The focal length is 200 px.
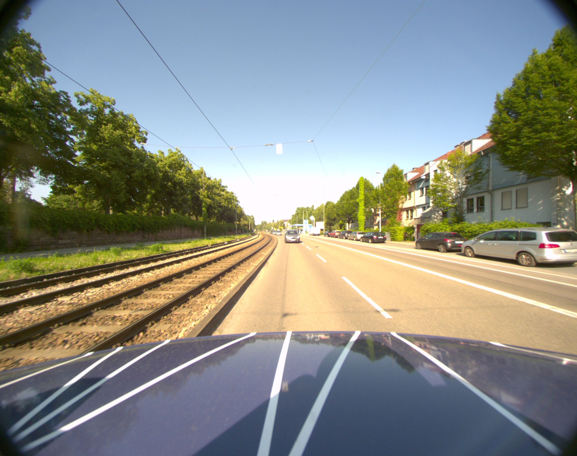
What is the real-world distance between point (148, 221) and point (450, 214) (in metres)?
33.2

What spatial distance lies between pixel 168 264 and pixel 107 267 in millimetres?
2318

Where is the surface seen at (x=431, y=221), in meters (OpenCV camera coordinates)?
(15.74, -0.92, 22.42)

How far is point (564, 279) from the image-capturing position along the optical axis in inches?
303

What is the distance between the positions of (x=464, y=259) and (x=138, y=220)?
2766 cm

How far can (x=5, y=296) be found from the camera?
4.90 meters

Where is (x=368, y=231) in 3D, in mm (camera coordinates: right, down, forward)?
(16092, 196, 41540)

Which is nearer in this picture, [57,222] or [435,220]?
[57,222]

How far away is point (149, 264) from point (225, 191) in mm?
52471

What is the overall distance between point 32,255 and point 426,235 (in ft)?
98.3

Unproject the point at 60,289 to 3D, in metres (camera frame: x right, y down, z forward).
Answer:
(-6.67, 1.72, 5.90)

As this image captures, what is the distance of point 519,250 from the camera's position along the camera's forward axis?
9.34 metres

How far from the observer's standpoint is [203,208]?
46700mm

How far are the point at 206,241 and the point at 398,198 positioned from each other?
2627cm

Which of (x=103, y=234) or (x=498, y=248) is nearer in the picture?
(x=498, y=248)

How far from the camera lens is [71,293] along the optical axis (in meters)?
4.94

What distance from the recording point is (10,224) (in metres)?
11.1

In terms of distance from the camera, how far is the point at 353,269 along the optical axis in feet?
27.8

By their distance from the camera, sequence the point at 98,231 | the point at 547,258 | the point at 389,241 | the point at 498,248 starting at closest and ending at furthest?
the point at 547,258, the point at 498,248, the point at 98,231, the point at 389,241

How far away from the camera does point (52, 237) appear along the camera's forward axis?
13300 millimetres

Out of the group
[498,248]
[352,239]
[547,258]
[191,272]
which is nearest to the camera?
[191,272]

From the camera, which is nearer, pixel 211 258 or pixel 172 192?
pixel 211 258

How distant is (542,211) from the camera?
48.1 ft
